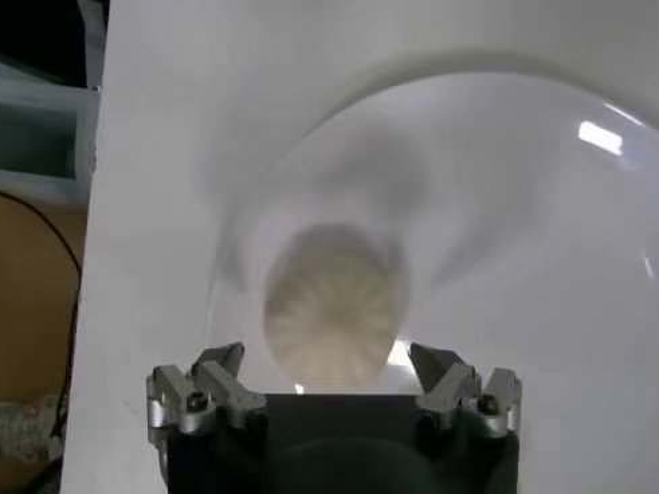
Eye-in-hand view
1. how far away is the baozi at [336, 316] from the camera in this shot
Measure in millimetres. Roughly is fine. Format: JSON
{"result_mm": 230}
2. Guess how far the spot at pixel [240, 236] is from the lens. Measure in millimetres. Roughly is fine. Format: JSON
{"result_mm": 259}
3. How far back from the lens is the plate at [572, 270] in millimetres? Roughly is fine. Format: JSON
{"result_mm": 276}
